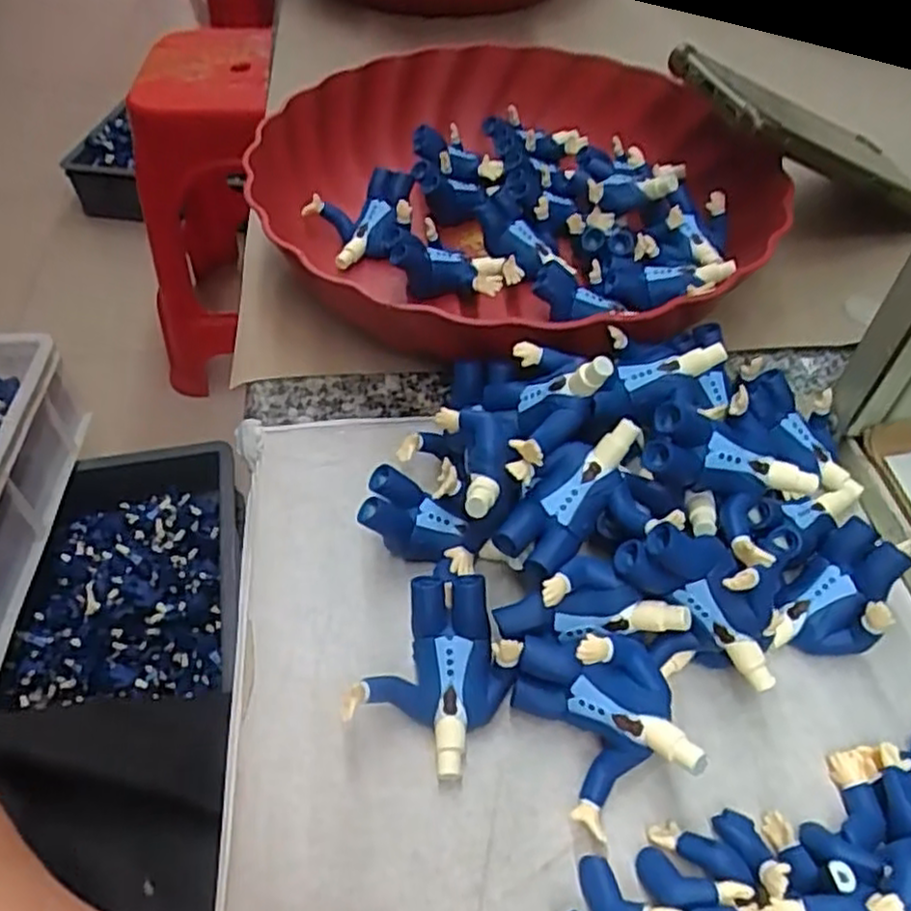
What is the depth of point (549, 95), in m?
0.334
